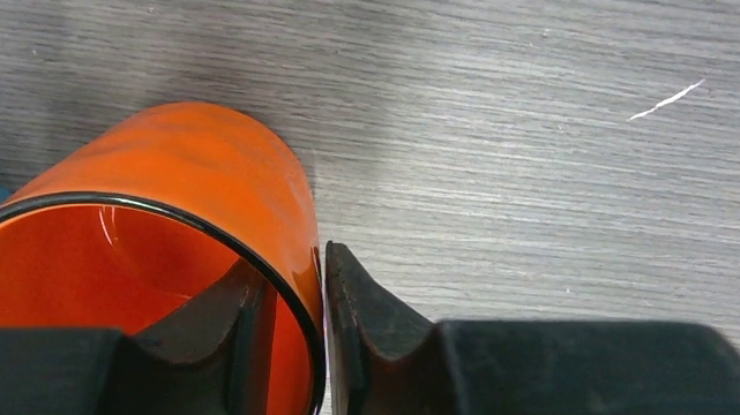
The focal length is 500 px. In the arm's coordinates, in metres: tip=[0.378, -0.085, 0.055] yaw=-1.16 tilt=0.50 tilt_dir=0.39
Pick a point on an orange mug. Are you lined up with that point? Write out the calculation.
Orange mug: pixel (176, 200)
Going straight down, the gripper lands at: (298, 251)
Offset right in the picture ≈ -0.024 m
Offset up in the picture ≈ 0.035 m
Picture right, in the arm's axes = (cos(yaw), sin(yaw)) = (cos(-1.16), sin(-1.16)) = (0.399, -0.917)
Picture up, in the arm's axes = (-sin(yaw), cos(yaw)) = (0.917, 0.399)
Move = offset right * picture right + offset up * picture up = -0.024 * (0.399, -0.917) + 0.035 * (0.917, 0.399) = (0.023, 0.036) m
Goal = tip + move = (0.378, -0.085) + (0.023, 0.036) = (0.401, -0.049) m
Length of the move = sqrt(0.023^2 + 0.036^2) = 0.043 m
Lined up (within 0.02 m)? 0.043 >= 0.02, so no
